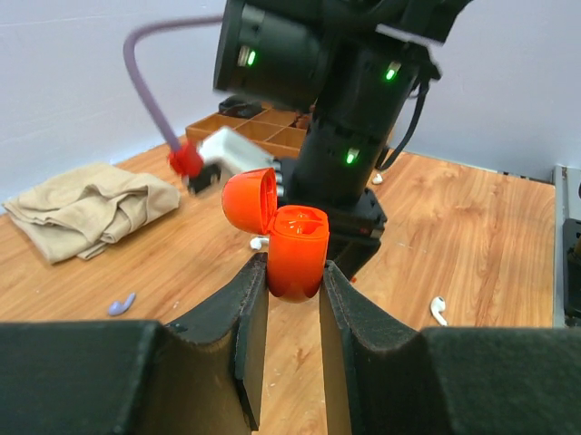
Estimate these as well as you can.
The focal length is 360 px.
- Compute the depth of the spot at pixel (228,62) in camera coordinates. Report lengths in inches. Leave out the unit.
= 7.4
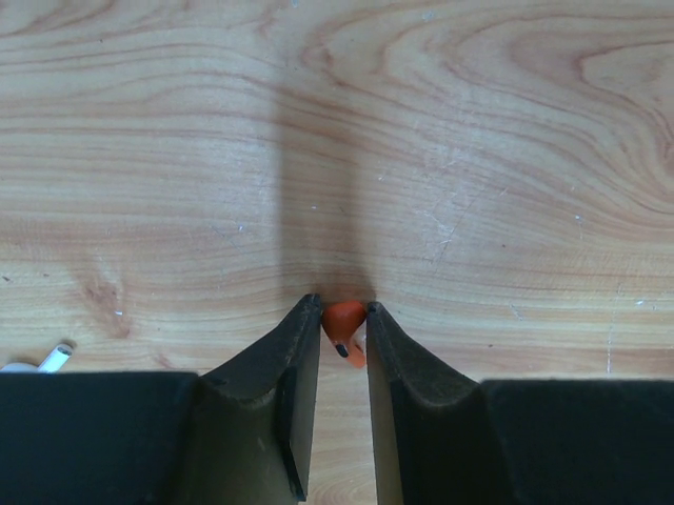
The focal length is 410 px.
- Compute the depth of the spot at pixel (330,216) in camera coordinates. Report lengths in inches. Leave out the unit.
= 5.3
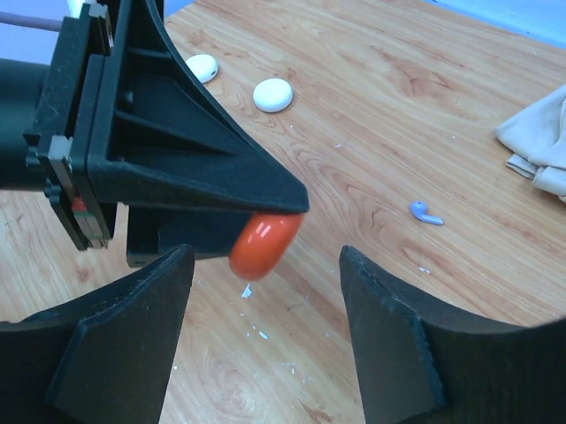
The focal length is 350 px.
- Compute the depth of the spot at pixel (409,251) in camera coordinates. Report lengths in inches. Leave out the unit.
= 12.4
